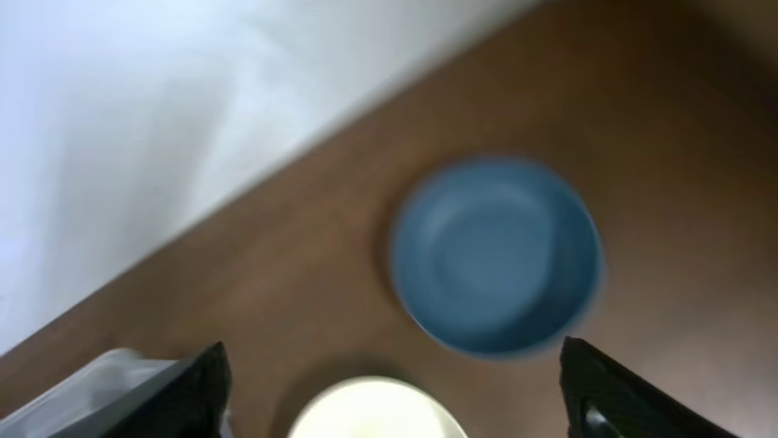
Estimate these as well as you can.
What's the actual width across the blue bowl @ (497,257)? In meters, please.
Around 0.20 meters across.
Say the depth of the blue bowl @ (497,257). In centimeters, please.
The depth is 43 centimeters.
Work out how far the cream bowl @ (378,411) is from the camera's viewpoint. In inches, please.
Around 16 inches.
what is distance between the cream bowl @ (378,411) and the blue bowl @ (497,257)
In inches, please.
Roughly 8 inches in a straight line.
